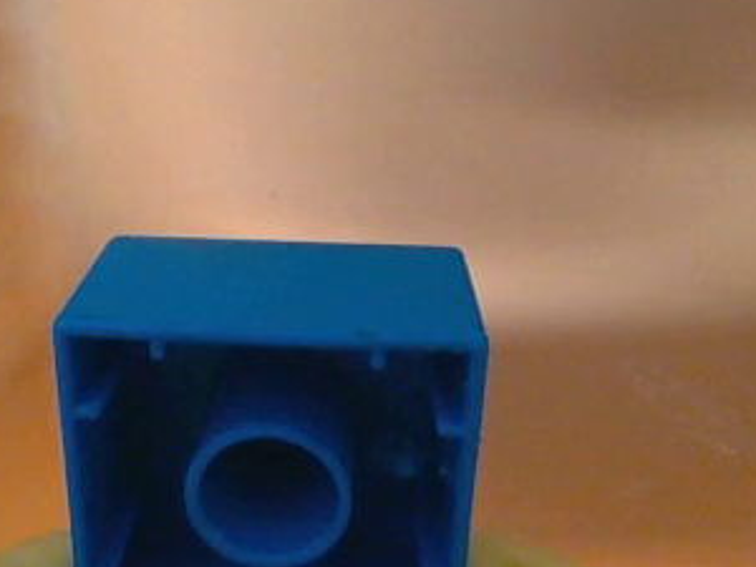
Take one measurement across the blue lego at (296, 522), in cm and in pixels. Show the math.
Actual span ≈ 3.0 cm
Edges: (71, 522), (469, 522)
Span in the image = 469 - 71 = 398 px
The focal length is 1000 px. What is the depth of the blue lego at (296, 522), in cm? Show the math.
Distance = focal length · actual span / span in the image = 1000 · 3.0 / 398 = 7.5 cm
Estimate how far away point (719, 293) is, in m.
0.134
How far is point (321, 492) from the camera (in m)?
0.078
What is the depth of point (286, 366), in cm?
7.8
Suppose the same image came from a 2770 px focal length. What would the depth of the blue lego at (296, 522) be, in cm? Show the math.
Distance = focal length · actual span / span in the image = 2770 · 3.0 / 398 = 20.9 cm
